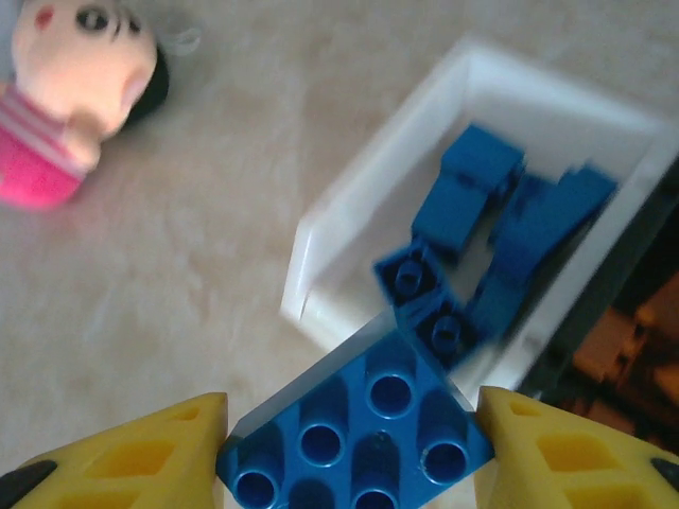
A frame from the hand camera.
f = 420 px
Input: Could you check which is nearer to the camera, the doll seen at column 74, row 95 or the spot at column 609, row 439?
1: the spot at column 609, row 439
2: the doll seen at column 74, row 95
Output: 1
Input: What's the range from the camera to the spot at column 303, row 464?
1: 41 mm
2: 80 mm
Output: 2
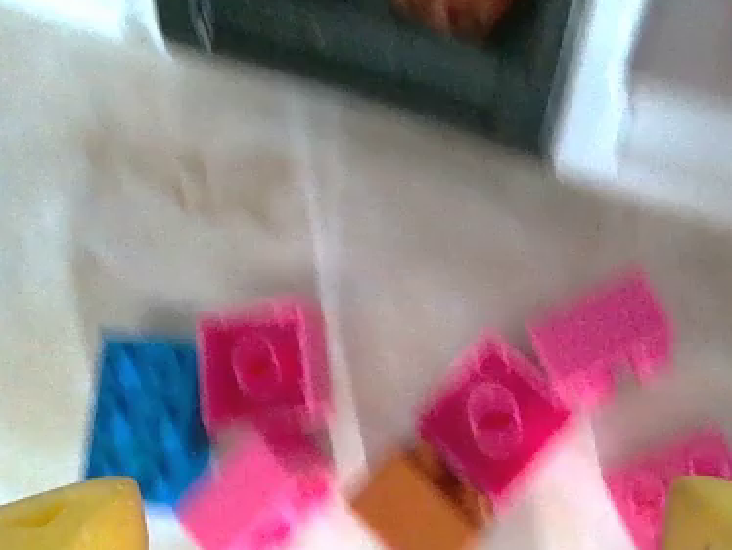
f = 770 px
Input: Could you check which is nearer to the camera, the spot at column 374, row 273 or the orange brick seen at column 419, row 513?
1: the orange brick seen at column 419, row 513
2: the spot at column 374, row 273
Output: 1
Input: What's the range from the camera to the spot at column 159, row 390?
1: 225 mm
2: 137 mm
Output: 1
